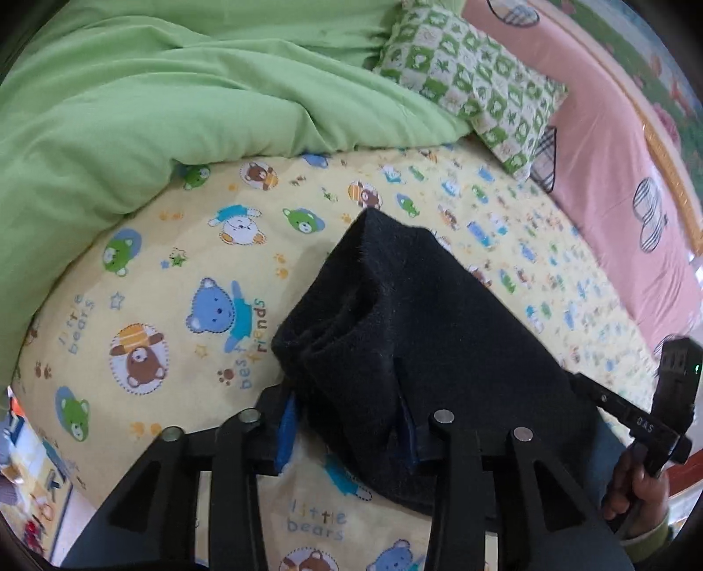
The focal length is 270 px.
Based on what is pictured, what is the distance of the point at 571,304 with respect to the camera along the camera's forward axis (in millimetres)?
330

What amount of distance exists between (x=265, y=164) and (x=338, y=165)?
0.07 metres

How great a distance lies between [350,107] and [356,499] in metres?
0.30

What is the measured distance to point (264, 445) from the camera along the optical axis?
2.69 inches

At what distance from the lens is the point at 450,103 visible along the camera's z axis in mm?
334

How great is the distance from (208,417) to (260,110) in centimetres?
19.2

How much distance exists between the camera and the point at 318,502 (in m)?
0.10

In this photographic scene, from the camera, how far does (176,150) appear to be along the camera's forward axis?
0.11 meters

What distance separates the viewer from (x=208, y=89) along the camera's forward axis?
130 mm

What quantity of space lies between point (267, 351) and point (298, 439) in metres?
0.04

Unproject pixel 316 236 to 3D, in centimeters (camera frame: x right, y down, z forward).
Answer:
(-2.0, -3.8, 17.6)

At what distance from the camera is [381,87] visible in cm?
25.3

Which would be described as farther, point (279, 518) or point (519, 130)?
point (519, 130)

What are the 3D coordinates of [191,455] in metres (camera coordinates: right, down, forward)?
(-0.047, 0.049, 0.061)

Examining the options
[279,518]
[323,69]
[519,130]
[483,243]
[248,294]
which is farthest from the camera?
[519,130]

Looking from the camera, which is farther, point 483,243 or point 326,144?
point 483,243

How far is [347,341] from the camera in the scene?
3.72 inches

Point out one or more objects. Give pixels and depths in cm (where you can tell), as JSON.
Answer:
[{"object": "green-and-white checked pillow", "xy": [475, 84], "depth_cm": 29.5}, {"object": "green duvet", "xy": [154, 97]}, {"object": "yellow bear-print bed sheet", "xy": [185, 281], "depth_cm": 12.2}, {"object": "pink headboard", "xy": [615, 145]}]
